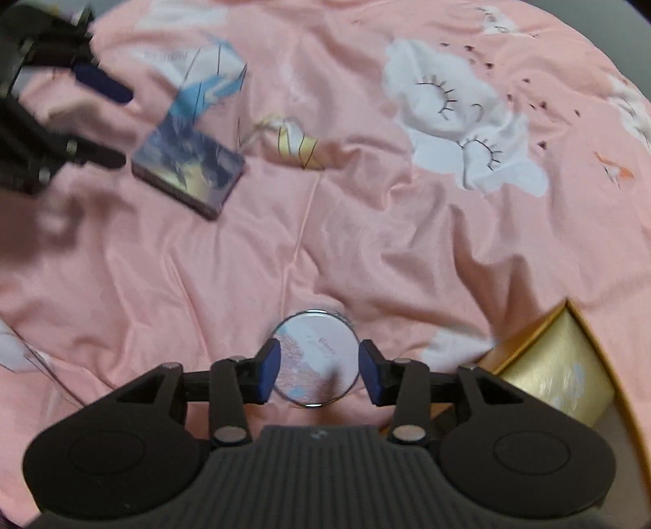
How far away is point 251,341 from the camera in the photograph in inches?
8.29

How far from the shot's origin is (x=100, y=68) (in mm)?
133

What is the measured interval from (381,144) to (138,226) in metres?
0.219

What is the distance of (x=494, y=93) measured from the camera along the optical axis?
0.906 feet

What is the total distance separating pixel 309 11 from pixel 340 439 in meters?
0.446

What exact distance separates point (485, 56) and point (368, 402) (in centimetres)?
49.4

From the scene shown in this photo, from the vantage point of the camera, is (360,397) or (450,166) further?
(450,166)

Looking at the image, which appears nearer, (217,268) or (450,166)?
(217,268)

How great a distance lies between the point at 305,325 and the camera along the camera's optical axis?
8.64 inches

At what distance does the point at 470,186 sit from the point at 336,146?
134 millimetres

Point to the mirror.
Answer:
[315,358]

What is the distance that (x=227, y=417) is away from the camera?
0.064 metres

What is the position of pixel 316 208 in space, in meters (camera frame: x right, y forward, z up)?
(-0.003, 0.253, 0.055)

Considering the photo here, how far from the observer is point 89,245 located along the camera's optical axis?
0.587ft

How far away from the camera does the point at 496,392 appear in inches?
2.86

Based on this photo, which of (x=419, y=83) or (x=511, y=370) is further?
(x=419, y=83)

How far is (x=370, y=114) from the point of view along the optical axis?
25.7cm

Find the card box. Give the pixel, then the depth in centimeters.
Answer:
(189, 171), 23.0 centimeters

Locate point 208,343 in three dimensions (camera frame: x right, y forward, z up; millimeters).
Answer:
(-79, 205, -49)

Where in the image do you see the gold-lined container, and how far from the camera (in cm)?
[558, 366], 10.3 cm
